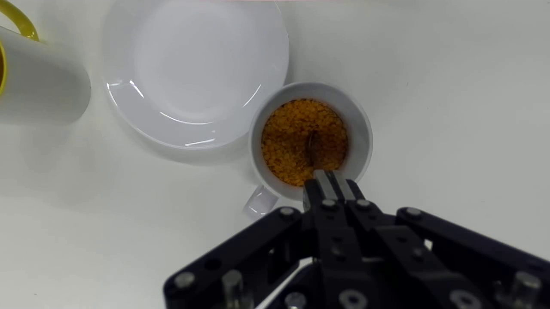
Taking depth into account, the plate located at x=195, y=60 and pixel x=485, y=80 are 29.5cm apart.
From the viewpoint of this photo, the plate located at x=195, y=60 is 30.4cm away.
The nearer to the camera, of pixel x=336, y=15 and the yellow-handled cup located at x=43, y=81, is the yellow-handled cup located at x=43, y=81.
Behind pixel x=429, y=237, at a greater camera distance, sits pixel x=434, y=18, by 18.7cm.
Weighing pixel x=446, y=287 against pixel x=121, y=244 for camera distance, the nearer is pixel x=446, y=287.
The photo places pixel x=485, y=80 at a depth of 29.6cm.
